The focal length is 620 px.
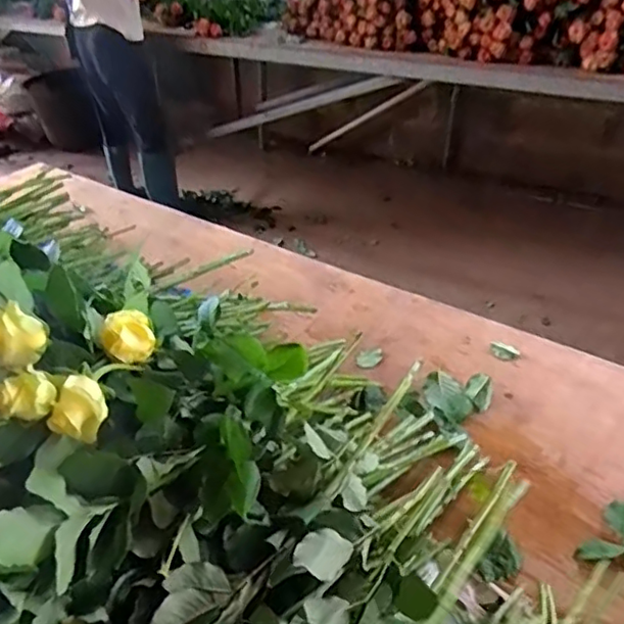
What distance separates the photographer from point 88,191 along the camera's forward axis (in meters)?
1.427

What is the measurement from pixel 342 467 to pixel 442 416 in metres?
0.268

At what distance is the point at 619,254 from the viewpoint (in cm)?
262.0

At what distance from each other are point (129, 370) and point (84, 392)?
0.261 feet

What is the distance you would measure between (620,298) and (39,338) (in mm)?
2321

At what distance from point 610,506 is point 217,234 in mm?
828

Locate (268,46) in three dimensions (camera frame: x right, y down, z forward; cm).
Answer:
(-16.9, -96.4, 236.4)

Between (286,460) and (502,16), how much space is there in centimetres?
181.1

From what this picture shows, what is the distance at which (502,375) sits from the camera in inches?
34.71

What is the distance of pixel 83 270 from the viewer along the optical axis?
3.287ft

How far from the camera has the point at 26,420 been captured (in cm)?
47.5

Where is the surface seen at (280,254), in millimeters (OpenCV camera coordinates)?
(-61, -101, 1151)

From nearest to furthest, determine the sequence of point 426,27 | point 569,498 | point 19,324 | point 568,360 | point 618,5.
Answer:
1. point 19,324
2. point 569,498
3. point 568,360
4. point 618,5
5. point 426,27

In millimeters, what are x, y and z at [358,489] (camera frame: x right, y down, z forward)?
(45, 175, 598)

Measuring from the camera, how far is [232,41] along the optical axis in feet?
8.122

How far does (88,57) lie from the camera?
249.5cm

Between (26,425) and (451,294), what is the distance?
7.493ft

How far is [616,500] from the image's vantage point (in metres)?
0.703

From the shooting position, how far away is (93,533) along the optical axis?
0.438m

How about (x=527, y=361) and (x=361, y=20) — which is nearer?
(x=527, y=361)

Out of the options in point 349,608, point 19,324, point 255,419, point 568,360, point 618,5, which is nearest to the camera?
point 349,608

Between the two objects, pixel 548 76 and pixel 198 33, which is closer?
pixel 548 76
